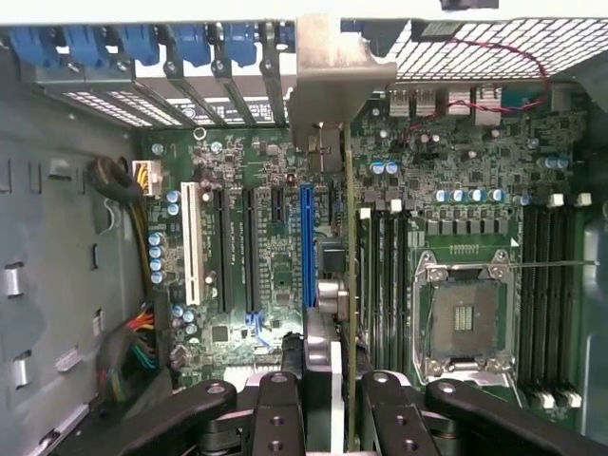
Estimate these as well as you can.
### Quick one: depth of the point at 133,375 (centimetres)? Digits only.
22.9

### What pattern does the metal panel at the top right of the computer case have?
A grid of holes

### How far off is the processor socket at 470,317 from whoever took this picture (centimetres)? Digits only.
27.8

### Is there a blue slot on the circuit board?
Yes

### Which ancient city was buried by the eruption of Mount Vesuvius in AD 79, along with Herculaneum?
Pompeii

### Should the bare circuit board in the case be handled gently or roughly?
Gently

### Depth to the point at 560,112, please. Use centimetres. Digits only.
26.6

